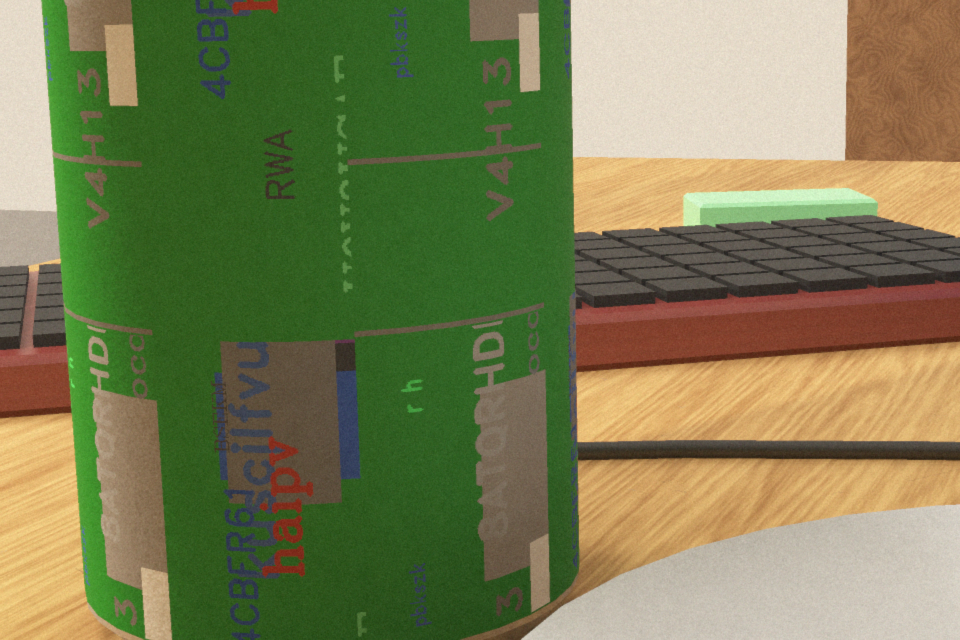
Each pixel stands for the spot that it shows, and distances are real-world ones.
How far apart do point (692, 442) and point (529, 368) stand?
106 mm

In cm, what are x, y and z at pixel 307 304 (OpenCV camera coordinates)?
(-2.1, -0.2, 20.8)

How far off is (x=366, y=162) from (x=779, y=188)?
1.934 feet

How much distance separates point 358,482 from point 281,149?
4.3 cm

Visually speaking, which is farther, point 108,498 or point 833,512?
point 833,512

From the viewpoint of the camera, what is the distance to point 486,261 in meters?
0.216

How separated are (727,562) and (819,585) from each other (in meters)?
0.012

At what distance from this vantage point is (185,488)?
216 mm

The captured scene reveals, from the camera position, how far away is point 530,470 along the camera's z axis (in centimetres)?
22.7

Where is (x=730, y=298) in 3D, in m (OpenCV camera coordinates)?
(0.063, -0.005, 0.416)

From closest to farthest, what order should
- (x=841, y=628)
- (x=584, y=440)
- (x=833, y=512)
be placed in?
(x=841, y=628) → (x=833, y=512) → (x=584, y=440)

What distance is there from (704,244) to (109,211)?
0.977 feet

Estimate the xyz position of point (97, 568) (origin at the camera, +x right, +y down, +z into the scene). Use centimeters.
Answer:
(-5.3, 3.5, 23.2)

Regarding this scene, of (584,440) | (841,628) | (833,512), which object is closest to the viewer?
(841,628)

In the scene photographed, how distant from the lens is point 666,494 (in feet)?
0.988

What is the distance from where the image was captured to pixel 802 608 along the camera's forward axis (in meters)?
0.208

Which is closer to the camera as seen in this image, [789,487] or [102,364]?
[102,364]

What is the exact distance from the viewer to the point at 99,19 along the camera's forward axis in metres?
0.210

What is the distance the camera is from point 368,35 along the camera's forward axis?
0.203 meters

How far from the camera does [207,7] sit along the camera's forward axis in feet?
0.662

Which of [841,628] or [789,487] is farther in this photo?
[789,487]

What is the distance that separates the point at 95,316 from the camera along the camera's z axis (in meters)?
0.221

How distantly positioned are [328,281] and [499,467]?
0.117 feet
